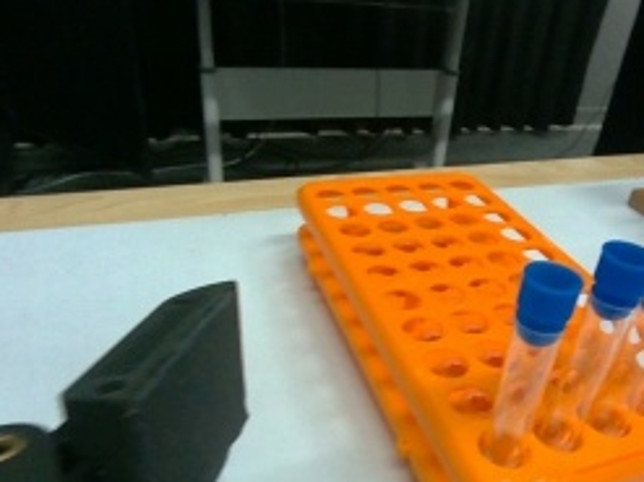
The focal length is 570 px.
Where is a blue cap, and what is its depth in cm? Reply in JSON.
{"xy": [551, 290], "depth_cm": 15.6}
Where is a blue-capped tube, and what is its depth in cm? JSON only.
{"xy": [627, 264], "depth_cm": 15.7}
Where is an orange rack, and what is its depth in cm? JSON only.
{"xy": [421, 246], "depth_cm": 30.5}
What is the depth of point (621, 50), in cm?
262.9
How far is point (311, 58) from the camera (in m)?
1.978
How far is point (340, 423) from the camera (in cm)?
25.8
